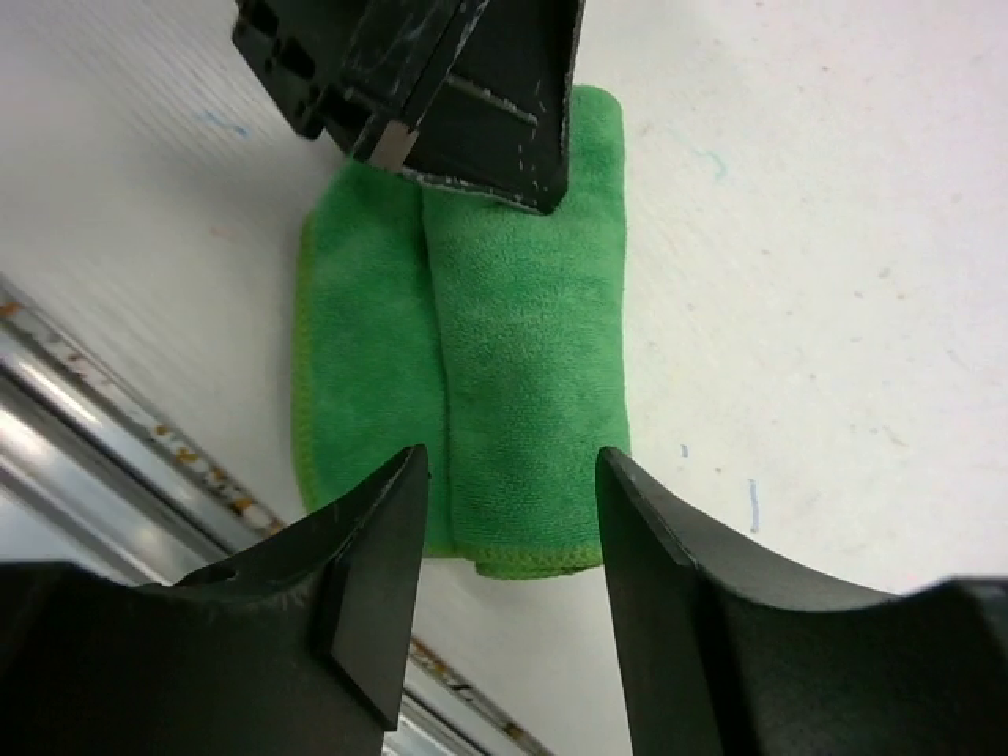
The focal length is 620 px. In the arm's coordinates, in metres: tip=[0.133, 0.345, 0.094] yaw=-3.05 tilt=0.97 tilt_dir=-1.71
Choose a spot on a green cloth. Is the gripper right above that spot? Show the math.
Green cloth: at (460, 326)
Spot straight below the gripper: (466, 454)
Error right in the image ≈ -0.003 m
Error up in the image ≈ 0.038 m
Image right, in the arm's axes = (cos(yaw), sin(yaw)) = (cos(-3.05), sin(-3.05)) = (-0.996, -0.091)
Image up, in the arm's axes = (-sin(yaw), cos(yaw)) = (0.091, -0.996)
Move = error right * image right + error up * image up = -0.003 * (-0.996, -0.091) + 0.038 * (0.091, -0.996) = (0.006, -0.038) m
New position = tip + move = (0.133, 0.345) + (0.006, -0.038) = (0.139, 0.307) m
Length of the move = sqrt(0.006^2 + (-0.038)^2) = 0.038 m
Lined up (within 0.02 m)? 0.038 >= 0.02, so no
